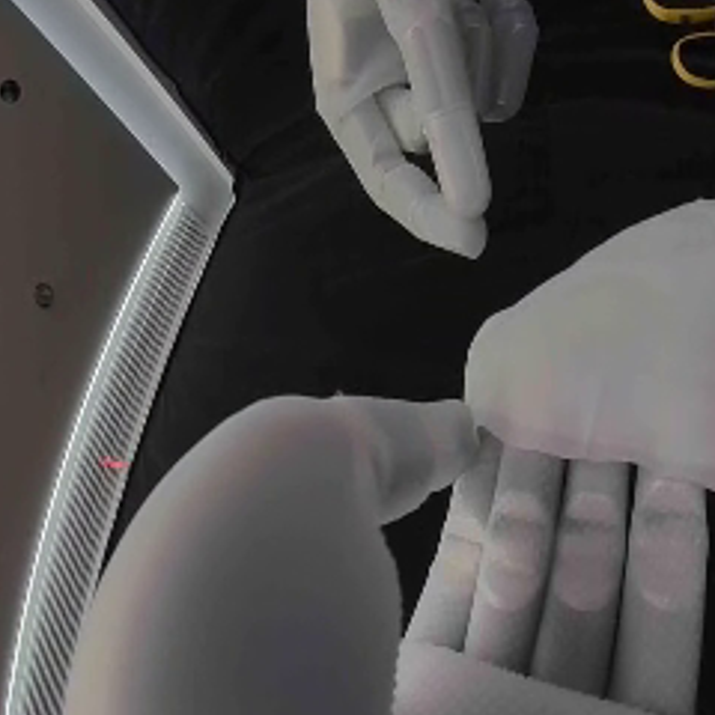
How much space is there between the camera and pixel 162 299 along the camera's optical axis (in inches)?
52.30

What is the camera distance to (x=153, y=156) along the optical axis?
4.353ft

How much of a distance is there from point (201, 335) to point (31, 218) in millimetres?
613

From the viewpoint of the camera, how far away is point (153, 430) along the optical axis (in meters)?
1.188

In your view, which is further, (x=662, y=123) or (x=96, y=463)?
(x=96, y=463)

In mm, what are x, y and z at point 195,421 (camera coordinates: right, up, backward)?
(-455, -132, -1083)

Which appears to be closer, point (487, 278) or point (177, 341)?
point (487, 278)

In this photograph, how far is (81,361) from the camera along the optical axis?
1.103 meters

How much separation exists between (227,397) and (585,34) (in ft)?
4.117

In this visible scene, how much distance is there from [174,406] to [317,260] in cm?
55.7

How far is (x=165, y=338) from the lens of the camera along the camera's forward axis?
1.322 m

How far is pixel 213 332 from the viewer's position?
4.032 feet

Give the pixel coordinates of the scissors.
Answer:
(689, 16)

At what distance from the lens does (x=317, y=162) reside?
4.467 feet

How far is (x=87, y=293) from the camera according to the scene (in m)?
1.129

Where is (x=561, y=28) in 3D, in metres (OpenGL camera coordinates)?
(0.551, 0.775, -0.958)

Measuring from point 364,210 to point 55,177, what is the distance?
95.4 centimetres
